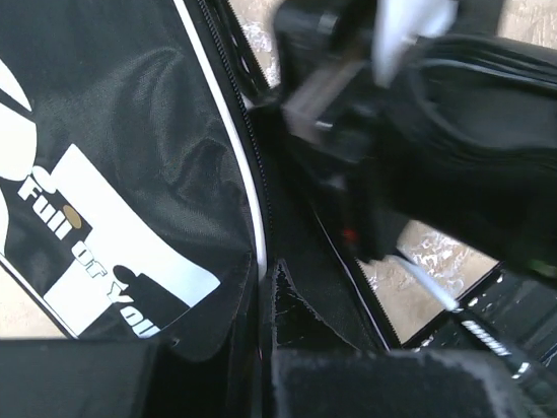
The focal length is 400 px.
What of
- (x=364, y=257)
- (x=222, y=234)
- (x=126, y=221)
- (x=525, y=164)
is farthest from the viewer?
(x=126, y=221)

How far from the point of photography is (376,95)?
0.082 meters

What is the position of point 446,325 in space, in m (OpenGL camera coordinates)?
(0.108, -0.075, -0.253)

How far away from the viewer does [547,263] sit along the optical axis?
87 mm

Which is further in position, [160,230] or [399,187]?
[160,230]

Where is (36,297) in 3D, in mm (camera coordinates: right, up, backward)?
(-139, -51, -228)

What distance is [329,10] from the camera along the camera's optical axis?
3.07 inches

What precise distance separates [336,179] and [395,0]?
43 millimetres

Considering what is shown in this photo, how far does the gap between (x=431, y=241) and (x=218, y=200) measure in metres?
0.152

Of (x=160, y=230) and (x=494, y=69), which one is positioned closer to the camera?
(x=494, y=69)

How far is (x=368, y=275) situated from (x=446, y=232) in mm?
152

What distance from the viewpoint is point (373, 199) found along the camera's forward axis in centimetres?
10.0

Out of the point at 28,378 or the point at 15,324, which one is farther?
the point at 15,324

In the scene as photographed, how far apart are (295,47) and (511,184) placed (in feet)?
0.182

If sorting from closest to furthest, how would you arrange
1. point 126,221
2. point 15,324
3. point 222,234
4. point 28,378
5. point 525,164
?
1. point 28,378
2. point 525,164
3. point 222,234
4. point 126,221
5. point 15,324

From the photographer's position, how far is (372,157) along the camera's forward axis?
8.8cm

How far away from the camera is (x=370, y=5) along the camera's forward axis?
8.4 centimetres

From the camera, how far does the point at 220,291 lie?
0.344ft

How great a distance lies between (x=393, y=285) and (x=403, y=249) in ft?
0.079

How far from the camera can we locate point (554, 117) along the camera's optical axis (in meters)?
0.079

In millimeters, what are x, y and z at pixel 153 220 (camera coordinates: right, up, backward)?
(-61, -6, -195)

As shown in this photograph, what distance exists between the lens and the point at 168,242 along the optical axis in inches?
7.62

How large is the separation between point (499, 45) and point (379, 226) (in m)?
0.054
